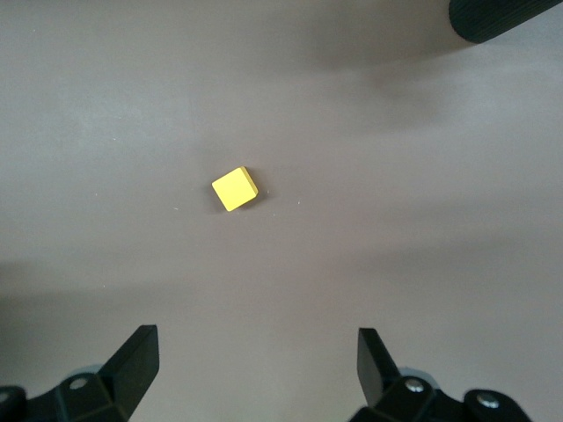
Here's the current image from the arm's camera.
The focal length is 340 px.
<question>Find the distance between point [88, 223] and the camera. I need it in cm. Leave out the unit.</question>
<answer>55.8</answer>
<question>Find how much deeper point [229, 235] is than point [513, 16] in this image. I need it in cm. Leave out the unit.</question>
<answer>15.8</answer>
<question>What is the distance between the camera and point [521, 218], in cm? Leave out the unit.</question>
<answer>55.9</answer>
